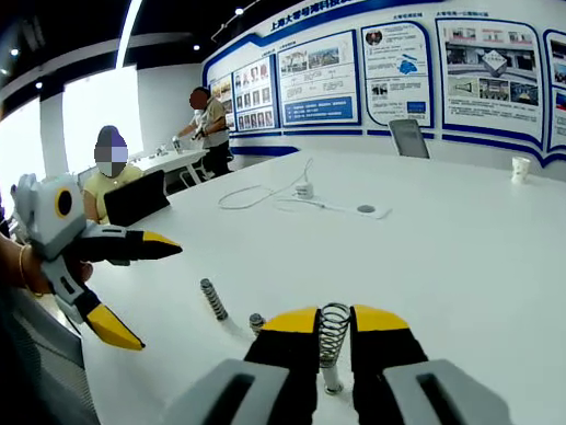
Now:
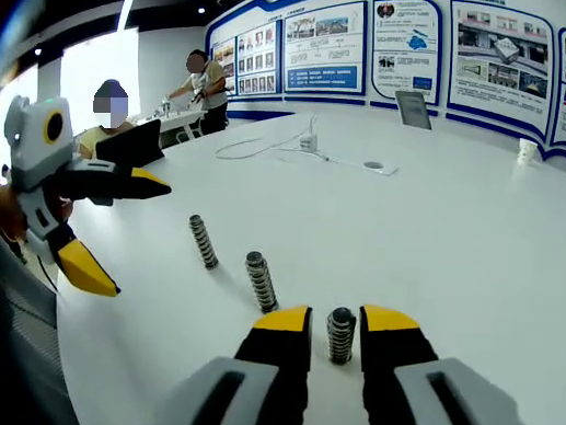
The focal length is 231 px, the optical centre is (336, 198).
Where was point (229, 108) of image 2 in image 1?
[231, 145]
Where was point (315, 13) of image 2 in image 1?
[306, 46]
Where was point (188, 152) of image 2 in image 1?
[193, 202]
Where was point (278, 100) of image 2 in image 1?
[278, 134]
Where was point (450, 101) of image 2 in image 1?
[445, 122]
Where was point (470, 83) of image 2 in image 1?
[462, 102]
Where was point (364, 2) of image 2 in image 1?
[352, 31]
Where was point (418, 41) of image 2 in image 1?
[408, 65]
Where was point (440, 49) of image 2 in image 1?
[430, 71]
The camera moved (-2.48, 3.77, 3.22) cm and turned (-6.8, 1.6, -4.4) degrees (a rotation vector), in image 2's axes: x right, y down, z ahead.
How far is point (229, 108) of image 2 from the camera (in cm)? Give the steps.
Same point in image 1: (231, 145)
Lens distortion: too large to triangulate
Depth ≈ 367.8 cm
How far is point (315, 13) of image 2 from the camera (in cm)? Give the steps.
Same point in image 1: (306, 46)
Lens distortion: too large to triangulate
Depth ≈ 202.1 cm
